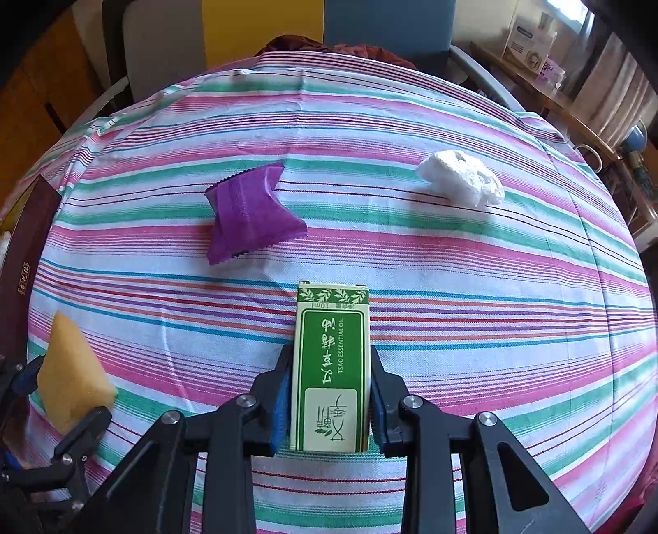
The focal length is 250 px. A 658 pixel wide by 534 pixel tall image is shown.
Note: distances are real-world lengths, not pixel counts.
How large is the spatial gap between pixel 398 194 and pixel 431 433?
150 mm

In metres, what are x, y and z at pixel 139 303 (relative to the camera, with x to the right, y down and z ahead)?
(-0.121, 0.010, 0.130)

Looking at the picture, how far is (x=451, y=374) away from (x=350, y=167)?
154 millimetres

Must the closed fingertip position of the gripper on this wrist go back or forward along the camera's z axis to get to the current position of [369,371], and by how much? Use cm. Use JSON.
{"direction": "back", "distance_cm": 3.6}

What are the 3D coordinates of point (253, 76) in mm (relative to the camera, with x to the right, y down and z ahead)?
(-84, -239, 202)

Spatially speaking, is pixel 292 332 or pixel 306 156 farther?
pixel 306 156

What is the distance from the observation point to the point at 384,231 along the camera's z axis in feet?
0.50

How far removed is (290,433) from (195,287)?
0.325 feet

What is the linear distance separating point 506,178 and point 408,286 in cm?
16.7

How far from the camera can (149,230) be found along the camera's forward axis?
0.493ft

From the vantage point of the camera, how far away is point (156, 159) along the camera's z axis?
0.587 feet

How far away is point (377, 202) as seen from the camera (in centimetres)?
16.1

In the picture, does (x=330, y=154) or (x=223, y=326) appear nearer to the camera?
(x=223, y=326)

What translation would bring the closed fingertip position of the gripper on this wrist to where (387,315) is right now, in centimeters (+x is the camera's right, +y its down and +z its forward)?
(3.1, -2.2, 0.3)

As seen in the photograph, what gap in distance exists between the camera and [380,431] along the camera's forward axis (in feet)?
0.23

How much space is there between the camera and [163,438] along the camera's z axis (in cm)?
5.4

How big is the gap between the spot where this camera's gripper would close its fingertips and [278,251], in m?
0.07

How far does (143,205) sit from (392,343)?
0.21 meters

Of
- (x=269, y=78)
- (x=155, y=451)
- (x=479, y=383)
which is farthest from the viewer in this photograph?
(x=269, y=78)

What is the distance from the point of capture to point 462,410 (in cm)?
11.2

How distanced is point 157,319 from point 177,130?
0.21 m

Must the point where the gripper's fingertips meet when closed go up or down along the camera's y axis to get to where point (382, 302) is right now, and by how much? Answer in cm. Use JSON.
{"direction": "up", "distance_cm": 2.9}

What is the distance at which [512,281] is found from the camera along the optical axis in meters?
0.14

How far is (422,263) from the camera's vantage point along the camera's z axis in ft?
0.47

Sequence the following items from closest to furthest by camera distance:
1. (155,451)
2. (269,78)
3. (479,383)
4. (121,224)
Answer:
(155,451) < (479,383) < (121,224) < (269,78)

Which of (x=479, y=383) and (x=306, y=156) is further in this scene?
(x=306, y=156)

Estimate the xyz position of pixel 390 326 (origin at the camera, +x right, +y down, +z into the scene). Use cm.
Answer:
(3.3, 2.1, 13.0)
